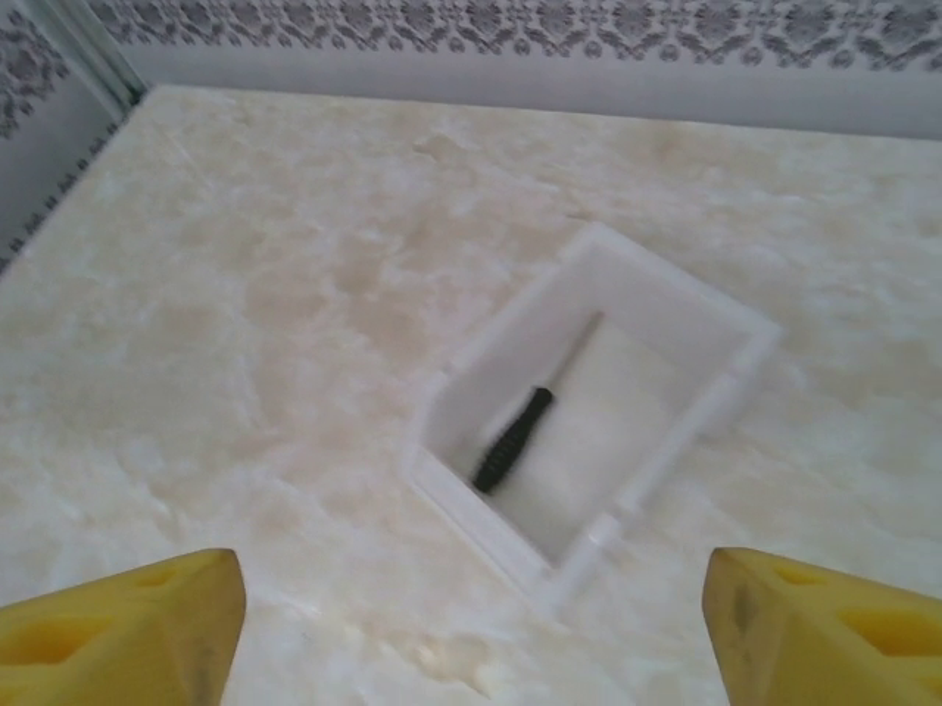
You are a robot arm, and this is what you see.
What is the Euclidean distance between the white bin located at (670, 302) and the black-handled screwdriver located at (511, 443)? -> It comes to 4.8 inches.
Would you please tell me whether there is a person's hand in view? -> No, there isn't.
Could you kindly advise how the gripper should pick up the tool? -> Grasp it gently across its handle.
will need to grip the white bin located at (670, 302), how wide is it -> 4.6 inches
If you measured the white bin located at (670, 302) with a tape, what would you get along its longest side? -> close to 7.2 inches
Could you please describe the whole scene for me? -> A white open container sits on a cream and beige marbled surface, with a dark-handled tool that looks like a screwdriver inside it. Behind the surface is a pale backdrop with a dark ornamental pattern. Two yellow gripper fingers show at the lower corners, and the picture is a little blurry.
